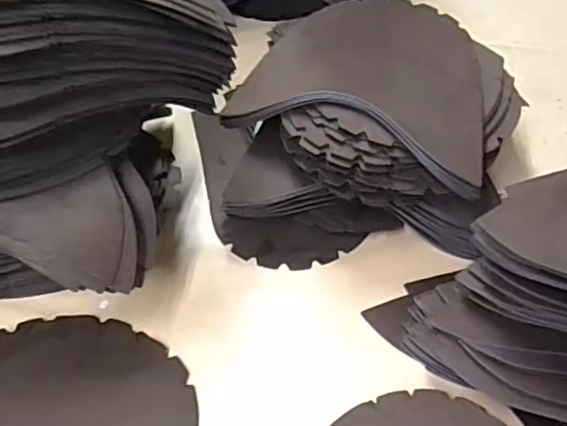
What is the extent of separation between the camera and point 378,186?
1.648 feet

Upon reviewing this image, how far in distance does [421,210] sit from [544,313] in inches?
5.79

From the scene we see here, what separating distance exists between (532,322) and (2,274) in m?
0.428

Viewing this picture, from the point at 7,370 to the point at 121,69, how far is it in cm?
24.5

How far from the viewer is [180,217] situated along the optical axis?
593 mm

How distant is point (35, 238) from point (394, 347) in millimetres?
297

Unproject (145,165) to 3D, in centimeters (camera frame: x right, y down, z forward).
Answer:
(-12.4, -4.3, 54.0)

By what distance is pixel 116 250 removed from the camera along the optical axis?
446 mm

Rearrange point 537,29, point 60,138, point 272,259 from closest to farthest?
point 60,138 → point 272,259 → point 537,29

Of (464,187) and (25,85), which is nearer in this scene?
(25,85)

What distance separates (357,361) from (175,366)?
0.492 feet

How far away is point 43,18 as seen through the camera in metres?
0.375

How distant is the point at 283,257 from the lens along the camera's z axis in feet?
1.838

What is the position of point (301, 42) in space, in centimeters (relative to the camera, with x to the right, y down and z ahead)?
(1.7, -16.3, 57.2)

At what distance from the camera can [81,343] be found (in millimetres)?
492

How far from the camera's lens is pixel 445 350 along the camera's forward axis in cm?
46.6

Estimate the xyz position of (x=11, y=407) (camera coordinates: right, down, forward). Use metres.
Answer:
(-0.200, 0.143, 0.446)

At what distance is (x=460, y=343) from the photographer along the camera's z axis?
46.3cm

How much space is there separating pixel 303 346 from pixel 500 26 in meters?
0.565

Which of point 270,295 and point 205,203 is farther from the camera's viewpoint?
point 205,203

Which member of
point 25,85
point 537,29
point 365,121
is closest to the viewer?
point 25,85

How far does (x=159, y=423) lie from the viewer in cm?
45.2

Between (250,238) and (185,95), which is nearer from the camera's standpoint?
(185,95)
